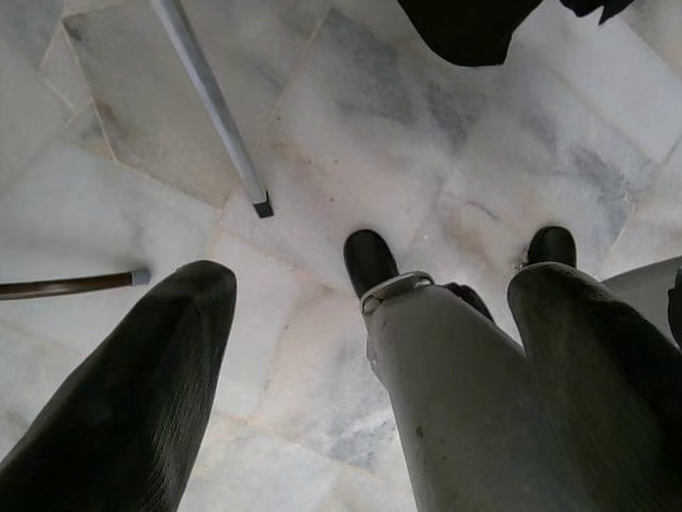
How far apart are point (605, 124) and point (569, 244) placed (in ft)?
0.598

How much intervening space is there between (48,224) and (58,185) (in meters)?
0.059

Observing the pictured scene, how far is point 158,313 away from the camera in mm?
71

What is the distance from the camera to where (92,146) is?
606 mm

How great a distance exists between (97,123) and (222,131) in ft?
0.807

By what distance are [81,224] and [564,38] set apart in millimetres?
739

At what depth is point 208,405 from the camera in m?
0.087

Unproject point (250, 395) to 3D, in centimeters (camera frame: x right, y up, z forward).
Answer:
(-13.8, -20.8, 63.7)

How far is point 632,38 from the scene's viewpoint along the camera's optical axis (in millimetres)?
612

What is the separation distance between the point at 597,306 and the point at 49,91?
0.734m

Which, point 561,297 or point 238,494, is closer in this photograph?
point 561,297

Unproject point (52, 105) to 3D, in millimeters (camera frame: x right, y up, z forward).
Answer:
(-408, 210, 600)

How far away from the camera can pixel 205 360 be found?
0.080 m

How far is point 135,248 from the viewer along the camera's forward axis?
61.8 centimetres

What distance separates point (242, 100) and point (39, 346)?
18.09 inches

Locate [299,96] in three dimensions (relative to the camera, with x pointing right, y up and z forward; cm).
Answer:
(-6.2, 22.4, 60.8)

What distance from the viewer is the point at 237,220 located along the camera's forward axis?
617 mm

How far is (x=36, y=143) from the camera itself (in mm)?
604

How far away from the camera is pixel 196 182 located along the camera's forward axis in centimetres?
61.2

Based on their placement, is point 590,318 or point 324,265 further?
point 324,265

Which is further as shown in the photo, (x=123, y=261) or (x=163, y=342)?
(x=123, y=261)
